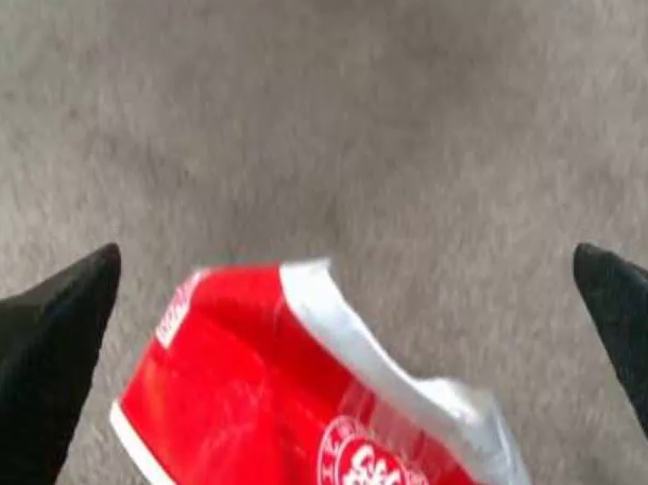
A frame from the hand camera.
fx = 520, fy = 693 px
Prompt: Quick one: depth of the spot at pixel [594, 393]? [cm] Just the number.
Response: 22.6

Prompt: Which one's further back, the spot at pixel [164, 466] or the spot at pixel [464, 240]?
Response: spot at pixel [464, 240]

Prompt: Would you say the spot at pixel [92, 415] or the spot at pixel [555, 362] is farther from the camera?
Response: spot at pixel [555, 362]

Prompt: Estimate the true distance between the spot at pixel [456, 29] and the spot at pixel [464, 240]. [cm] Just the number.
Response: 10.5

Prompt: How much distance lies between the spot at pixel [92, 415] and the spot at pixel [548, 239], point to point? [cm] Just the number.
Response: 21.3

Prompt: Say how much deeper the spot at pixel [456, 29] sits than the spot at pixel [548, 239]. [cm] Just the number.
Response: 4.7

